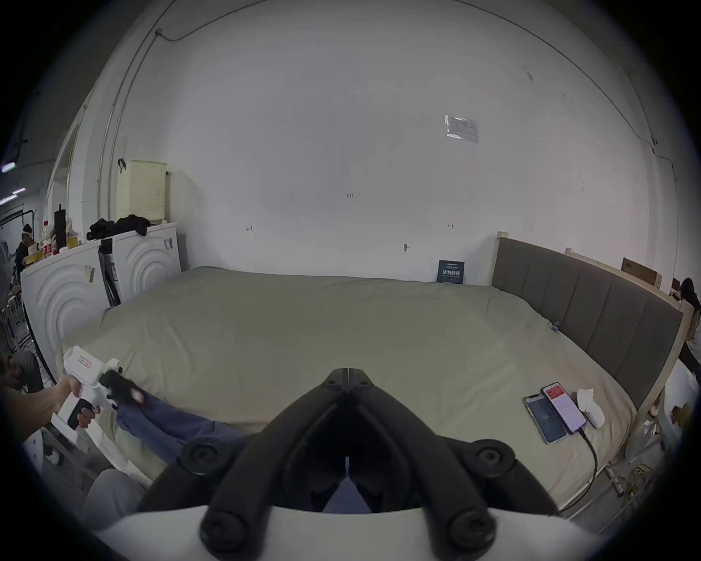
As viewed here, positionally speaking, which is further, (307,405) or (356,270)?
(356,270)

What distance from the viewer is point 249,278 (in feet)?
3.415

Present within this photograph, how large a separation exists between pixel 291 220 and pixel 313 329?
0.783m

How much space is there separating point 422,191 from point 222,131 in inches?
54.52

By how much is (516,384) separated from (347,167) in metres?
1.208

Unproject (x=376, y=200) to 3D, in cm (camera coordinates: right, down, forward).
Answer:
(14.3, -44.9, 110.1)

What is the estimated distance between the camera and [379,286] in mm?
1026

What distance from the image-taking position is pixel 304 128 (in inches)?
38.94

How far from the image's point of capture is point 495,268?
104.8 centimetres

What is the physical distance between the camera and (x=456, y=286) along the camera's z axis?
1079 millimetres

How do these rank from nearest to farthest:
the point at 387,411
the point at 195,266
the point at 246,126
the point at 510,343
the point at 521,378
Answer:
the point at 387,411, the point at 521,378, the point at 510,343, the point at 246,126, the point at 195,266

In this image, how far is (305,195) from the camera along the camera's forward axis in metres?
1.116

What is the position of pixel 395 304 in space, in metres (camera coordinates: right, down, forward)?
(0.181, 0.094, 0.812)

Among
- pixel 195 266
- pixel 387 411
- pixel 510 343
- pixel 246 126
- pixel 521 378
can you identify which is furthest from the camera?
pixel 195 266

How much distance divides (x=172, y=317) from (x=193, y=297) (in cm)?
19.1

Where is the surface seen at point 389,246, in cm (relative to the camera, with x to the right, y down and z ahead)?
(22.3, -19.8, 117.3)

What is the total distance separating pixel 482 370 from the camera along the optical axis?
43.1 cm

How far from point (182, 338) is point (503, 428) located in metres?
0.853

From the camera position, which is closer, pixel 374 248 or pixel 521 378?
pixel 521 378

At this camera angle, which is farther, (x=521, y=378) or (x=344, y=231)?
(x=344, y=231)

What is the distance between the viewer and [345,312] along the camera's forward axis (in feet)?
2.402

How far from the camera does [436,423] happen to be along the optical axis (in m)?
0.311

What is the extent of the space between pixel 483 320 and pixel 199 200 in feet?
5.913
